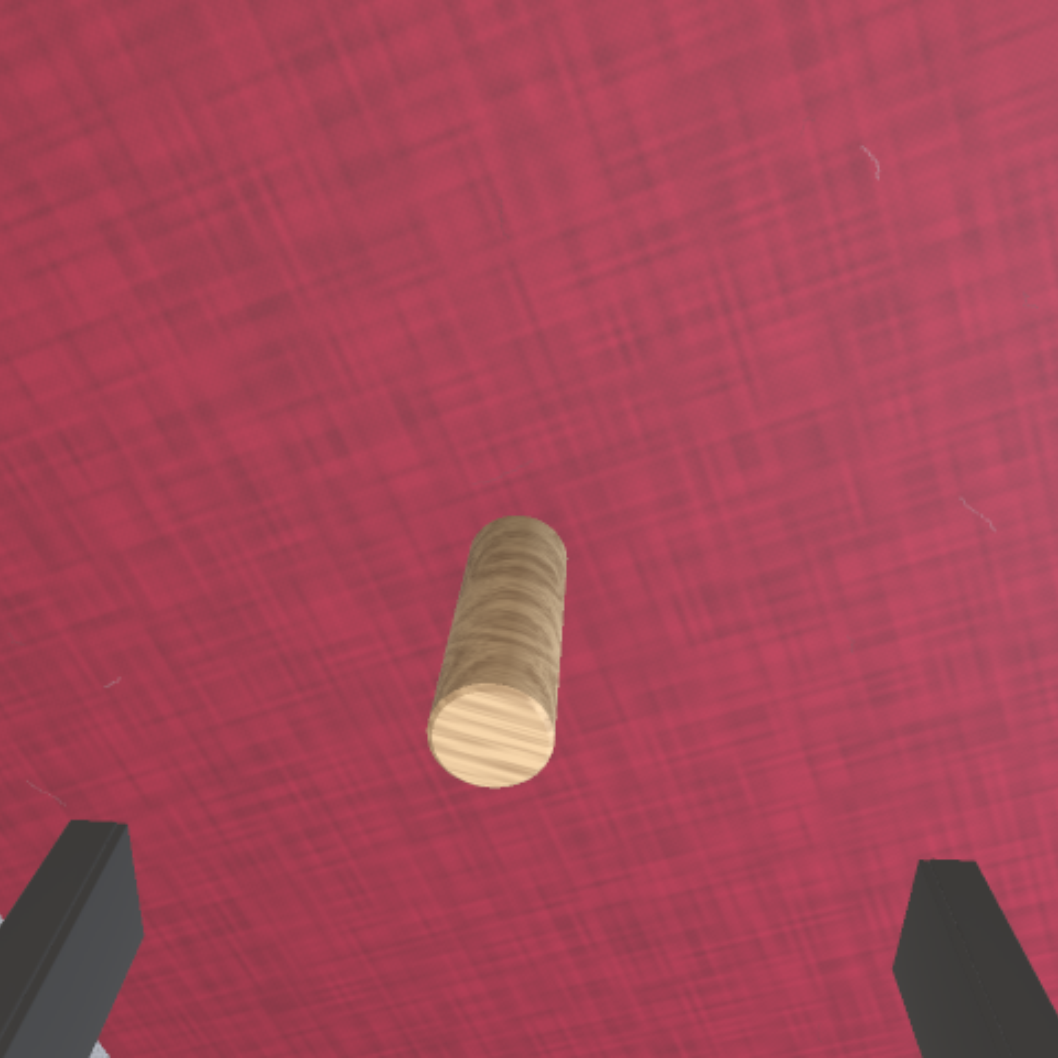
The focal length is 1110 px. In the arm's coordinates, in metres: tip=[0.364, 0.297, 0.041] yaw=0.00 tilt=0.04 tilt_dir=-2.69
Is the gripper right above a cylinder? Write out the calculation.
Cylinder: at (503, 657)
Where the gripper would land: (557, 516)
Offset right in the picture: about -0.007 m
Offset up in the picture: about 0.000 m
Picture right, in the arm's axes = (cos(yaw), sin(yaw)) = (cos(0.00), sin(0.00)) = (1.000, 0.000)
Picture up, in the arm's axes = (-sin(yaw), cos(yaw)) = (0.000, 1.000)
Move = offset right * picture right + offset up * picture up = -0.007 * (1.000, 0.000) + 0.000 * (0.000, 1.000) = (-0.007, 0.000) m
Goal = tip + move = (0.364, 0.297) + (-0.007, 0.000) = (0.357, 0.297) m
Distance to move = sqrt((-0.007)^2 + 0.000^2) = 0.007 m
Lined up (within 0.02 m)? 0.007 < 0.02, so yes
